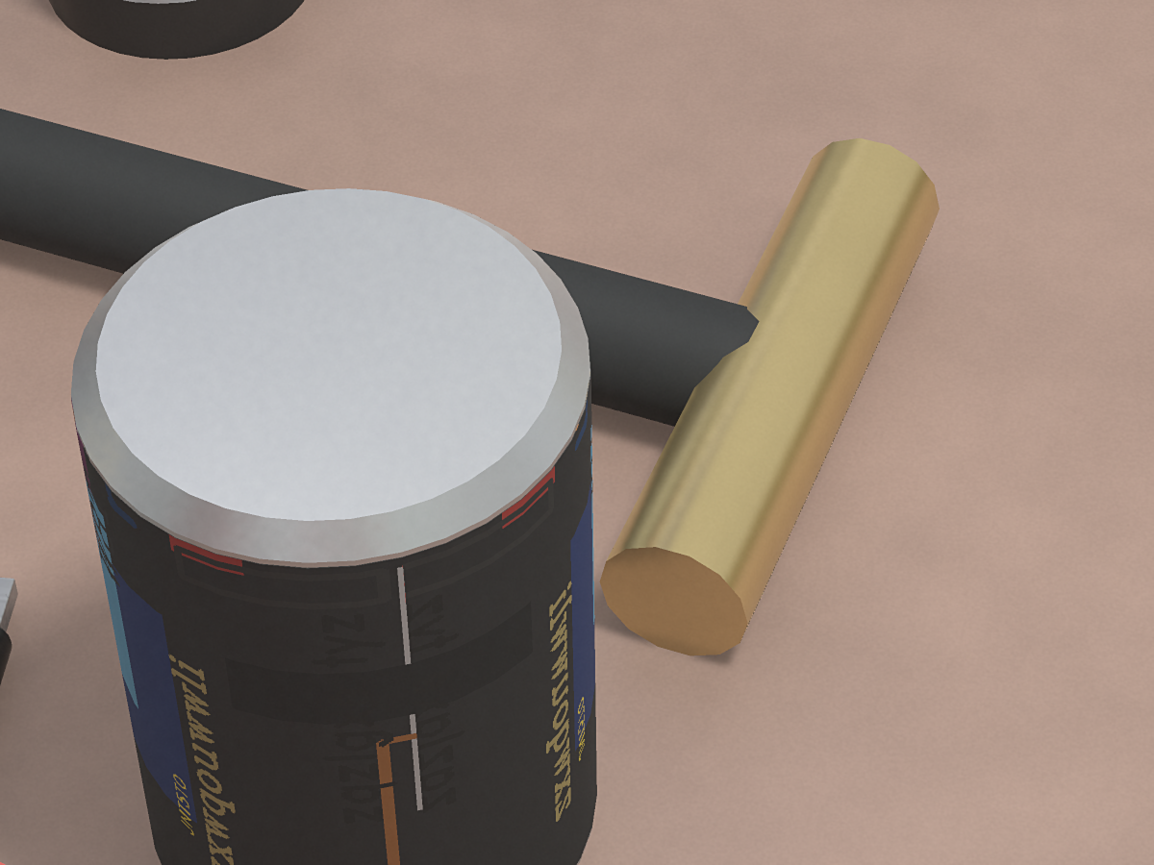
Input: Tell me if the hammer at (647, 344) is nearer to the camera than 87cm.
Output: Yes.
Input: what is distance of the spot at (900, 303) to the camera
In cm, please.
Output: About 61.2cm.
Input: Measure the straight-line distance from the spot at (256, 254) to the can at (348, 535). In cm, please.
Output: About 5.6cm.
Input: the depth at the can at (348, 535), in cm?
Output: About 43.0cm.
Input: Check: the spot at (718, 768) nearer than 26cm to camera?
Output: No.
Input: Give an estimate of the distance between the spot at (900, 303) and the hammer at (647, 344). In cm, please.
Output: About 6.4cm.
